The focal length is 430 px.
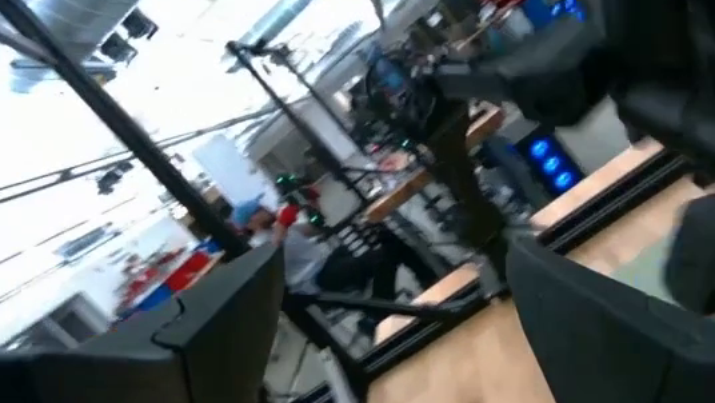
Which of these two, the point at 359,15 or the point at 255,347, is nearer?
the point at 255,347

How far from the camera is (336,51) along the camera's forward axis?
5130 millimetres

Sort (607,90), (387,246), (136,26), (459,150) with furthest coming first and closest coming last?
(136,26) > (387,246) > (459,150) > (607,90)

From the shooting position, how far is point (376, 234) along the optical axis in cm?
220.5

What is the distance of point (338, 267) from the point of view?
2.34 m

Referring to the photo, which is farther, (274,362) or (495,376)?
(274,362)

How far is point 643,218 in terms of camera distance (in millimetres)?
645

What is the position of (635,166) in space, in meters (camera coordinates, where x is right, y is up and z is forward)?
(0.494, 0.063, 0.758)

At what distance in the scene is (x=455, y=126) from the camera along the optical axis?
1.819ft

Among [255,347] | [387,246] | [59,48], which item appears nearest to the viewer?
[255,347]

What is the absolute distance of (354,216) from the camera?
2192 mm

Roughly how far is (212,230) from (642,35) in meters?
0.70

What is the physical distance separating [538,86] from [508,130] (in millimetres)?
2546

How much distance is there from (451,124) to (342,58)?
16.069 ft

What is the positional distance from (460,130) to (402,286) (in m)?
2.16

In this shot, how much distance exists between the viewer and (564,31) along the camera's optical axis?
0.29 meters

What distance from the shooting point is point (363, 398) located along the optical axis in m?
0.81

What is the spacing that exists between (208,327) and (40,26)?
0.89 m

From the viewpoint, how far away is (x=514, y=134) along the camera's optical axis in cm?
257.3

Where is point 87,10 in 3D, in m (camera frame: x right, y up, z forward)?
(-1.574, 1.115, 2.472)

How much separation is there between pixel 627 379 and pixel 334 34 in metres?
5.42

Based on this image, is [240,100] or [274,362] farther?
[240,100]

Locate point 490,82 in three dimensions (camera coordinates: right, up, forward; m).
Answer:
(0.121, 0.109, 0.390)
